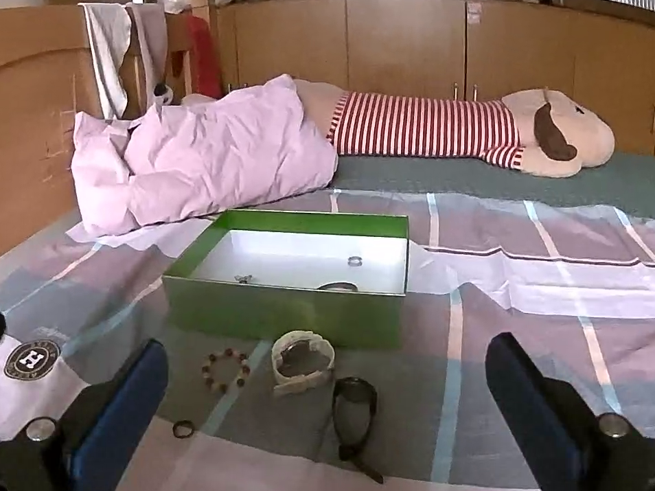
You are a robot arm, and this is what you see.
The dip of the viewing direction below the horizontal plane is 28 degrees.
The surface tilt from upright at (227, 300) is 0 degrees.
